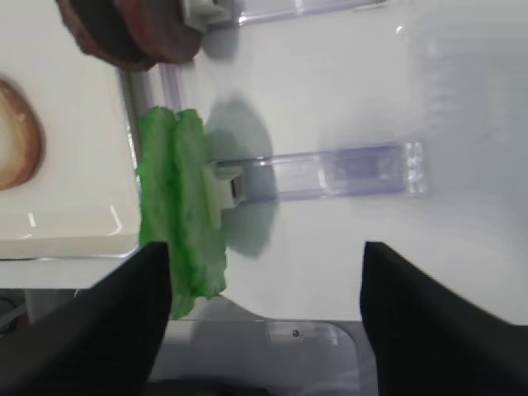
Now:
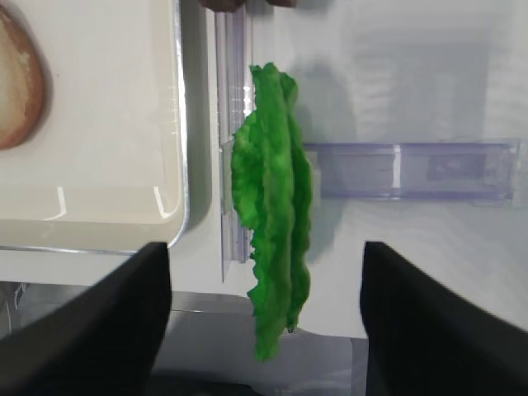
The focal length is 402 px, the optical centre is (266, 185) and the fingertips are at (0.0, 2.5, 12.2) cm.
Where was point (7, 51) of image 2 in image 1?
[7, 114]
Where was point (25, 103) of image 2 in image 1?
[25, 150]
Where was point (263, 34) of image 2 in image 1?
[191, 80]
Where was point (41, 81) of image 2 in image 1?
[36, 133]
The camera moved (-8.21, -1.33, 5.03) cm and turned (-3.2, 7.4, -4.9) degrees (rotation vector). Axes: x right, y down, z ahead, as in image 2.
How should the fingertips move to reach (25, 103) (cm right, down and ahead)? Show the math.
Match in image 1: (25, 150)
Lens distortion: small
Without the rotation = (25, 150) rotated by (3.2, -7.4, 4.9) degrees = (-49, 98)
Shift in x = -49 - 25 = -74 px
Pixels from centre = -49 - 266 = -315 px
Depth = (focal length * move right - pixels from centre * move ahead) / shift = (402 * (-8.21) - (-315) * 5.03) / (-74) = (-3300.42 - (-1584.45)) / (-74) = -1715.97 / (-74) = 23.2 cm
Right of the camera ≈ -13.7 cm
Down from the camera ≈ -4.7 cm
Offset = (right, down, depth) - fingertips = (-13.7, -4.7, 23.2) - (0.0, 2.5, 12.2) = (-13.7, -7.2, 11.0) cm
Is that point where the fingertips would close? no
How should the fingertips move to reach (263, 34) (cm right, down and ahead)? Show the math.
Match in image 1: (191, 80)
Lens distortion: small
Without the rotation = (191, 80) rotated by (3.2, -7.4, 4.9) degrees = (145, 43)
Shift in x = 145 - 263 = -118 px
Pixels from centre = 145 - 266 = -121 px
Depth = (focal length * move right - pixels from centre * move ahead) / shift = (402 * (-8.21) - (-121) * 5.03) / (-118) = (-3300.42 - (-608.63)) / (-118) = -2691.79 / (-118) = 22.8 cm
Right of the camera = (x - centre x) * depth / focal length = (263 - 266) * 22.8 / 402 = -0.2 cm
Down from the camera = (y - centre y) * depth / focal length = (34 - 185) * 22.8 / 402 = -8.6 cm
Offset = (right, down, depth) - fingertips = (-0.2, -8.6, 22.8) - (0.0, 2.5, 12.2) = (-0.2, -11.1, 10.6) cm
Is that point where the fingertips would close? no
